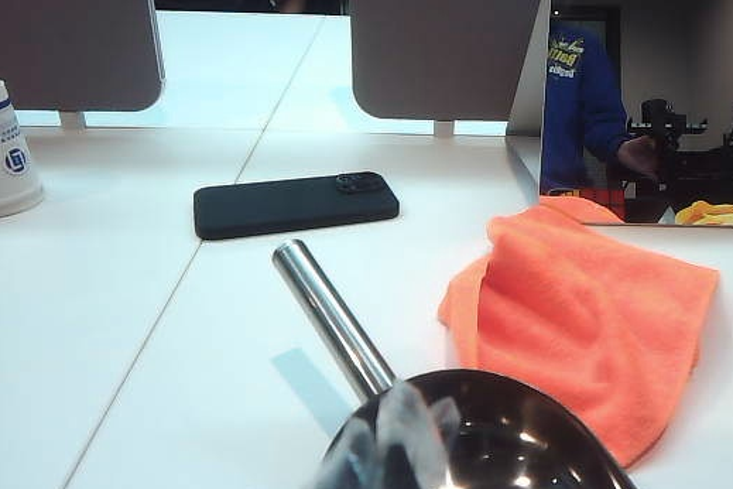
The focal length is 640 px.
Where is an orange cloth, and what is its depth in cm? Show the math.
Position in the image: (572, 311)
Endpoints: (489, 256), (687, 379)
Span in the image = sqrt((687 - 489)^2 + (379 - 256)^2) = 233 px
Actual span ≈ 13.0 cm
Depth = focal length * actual span / span in the image = 640 * 13.0 / 233 = 35.7 cm
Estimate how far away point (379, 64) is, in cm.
67.6
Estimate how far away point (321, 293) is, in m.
0.302
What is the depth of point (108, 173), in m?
0.597
